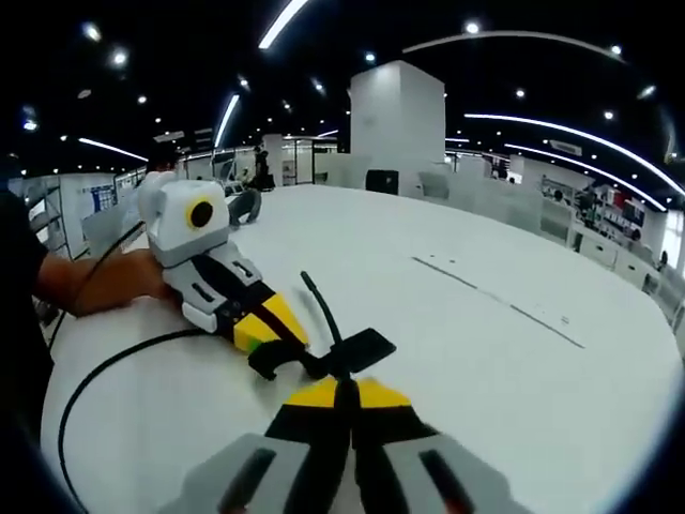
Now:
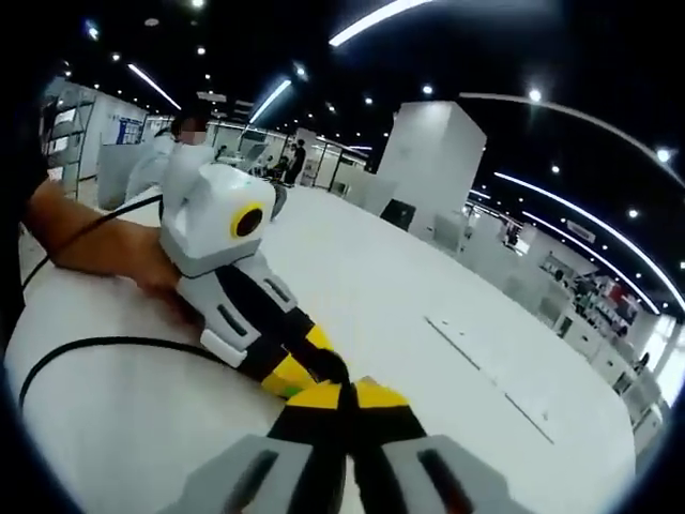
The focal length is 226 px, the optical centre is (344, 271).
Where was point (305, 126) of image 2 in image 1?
[269, 131]
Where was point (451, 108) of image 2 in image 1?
[399, 67]
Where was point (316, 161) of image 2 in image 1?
[291, 160]
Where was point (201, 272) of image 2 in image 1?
[178, 262]
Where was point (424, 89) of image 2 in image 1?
[366, 58]
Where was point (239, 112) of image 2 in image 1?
[201, 141]
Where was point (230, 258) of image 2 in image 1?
[200, 248]
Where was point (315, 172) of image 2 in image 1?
[294, 171]
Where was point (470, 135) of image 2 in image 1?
[427, 86]
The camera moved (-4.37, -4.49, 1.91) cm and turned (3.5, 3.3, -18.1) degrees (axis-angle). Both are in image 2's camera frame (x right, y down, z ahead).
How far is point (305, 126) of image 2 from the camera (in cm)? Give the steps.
Same point in image 1: (269, 131)
Lens distortion: too large to triangulate
Depth by eye ≈ 515.1 cm
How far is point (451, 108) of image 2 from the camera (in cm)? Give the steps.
Same point in image 1: (399, 67)
Lens distortion: too large to triangulate
Depth by eye ≈ 202.2 cm
